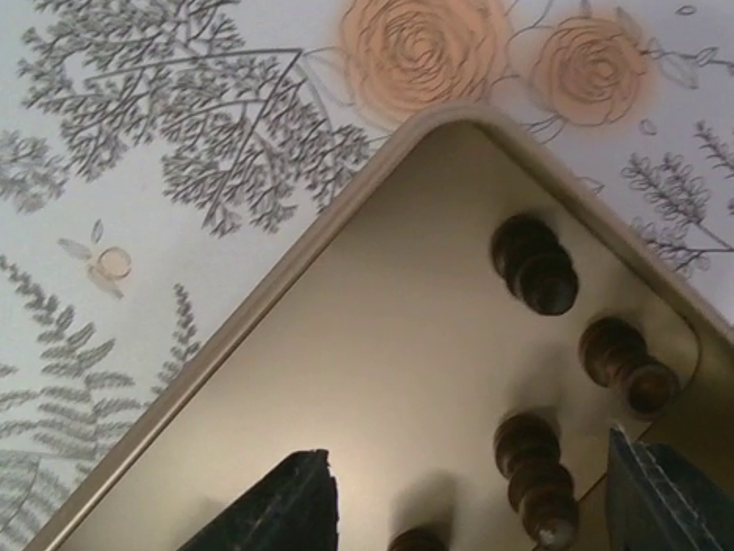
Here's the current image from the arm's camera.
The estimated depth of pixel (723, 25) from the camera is 0.153 m.
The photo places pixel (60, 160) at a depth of 0.168 m.
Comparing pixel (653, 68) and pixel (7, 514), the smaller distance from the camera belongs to pixel (653, 68).
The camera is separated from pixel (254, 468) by 0.179 m.
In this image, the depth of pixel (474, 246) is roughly 0.164 m.
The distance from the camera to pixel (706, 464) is 0.142 m.
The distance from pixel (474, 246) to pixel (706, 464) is 0.073 m.
